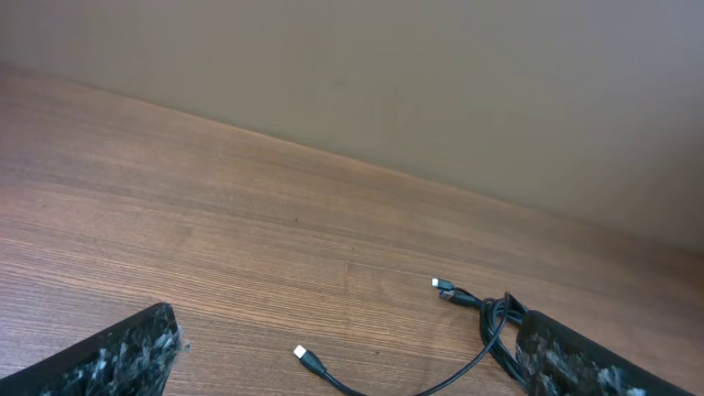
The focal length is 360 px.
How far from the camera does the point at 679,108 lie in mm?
628

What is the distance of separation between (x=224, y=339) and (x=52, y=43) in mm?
552

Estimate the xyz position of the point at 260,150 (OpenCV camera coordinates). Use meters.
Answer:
(-0.142, -0.075, 0.549)

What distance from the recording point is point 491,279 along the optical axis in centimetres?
44.9

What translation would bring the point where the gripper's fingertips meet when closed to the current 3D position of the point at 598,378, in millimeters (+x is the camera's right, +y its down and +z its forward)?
(47, 0, -29)

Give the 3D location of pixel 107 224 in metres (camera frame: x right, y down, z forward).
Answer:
(-0.225, 0.024, 0.325)

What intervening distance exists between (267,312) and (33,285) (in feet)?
0.554

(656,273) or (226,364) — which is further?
(656,273)

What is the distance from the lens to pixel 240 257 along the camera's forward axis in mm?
343

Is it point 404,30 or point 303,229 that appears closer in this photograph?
point 303,229

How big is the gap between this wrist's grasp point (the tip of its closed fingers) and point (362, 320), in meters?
0.244

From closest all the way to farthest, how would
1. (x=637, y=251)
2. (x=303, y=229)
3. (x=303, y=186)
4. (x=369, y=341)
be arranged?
(x=369, y=341) < (x=303, y=229) < (x=303, y=186) < (x=637, y=251)

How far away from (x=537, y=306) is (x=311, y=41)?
483 millimetres

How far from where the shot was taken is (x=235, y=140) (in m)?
0.549

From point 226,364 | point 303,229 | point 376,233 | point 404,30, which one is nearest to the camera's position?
point 226,364

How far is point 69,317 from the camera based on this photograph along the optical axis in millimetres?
244

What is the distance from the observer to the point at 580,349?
0.072 meters

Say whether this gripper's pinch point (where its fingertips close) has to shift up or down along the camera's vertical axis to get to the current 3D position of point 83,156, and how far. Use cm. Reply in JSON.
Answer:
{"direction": "up", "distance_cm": 8.1}

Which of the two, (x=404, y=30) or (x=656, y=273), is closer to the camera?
(x=404, y=30)

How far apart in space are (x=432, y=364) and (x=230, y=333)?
0.565 ft

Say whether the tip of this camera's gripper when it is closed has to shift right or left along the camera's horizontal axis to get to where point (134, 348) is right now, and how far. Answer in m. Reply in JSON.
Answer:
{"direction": "left", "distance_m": 0.046}

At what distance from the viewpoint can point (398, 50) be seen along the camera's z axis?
557 millimetres

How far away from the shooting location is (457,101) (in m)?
0.605

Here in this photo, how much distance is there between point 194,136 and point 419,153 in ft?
1.241

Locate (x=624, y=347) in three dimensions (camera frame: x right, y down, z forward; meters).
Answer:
(0.321, 0.175, 0.418)

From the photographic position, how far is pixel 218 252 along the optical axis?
0.340 meters

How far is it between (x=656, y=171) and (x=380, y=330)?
2.309 feet
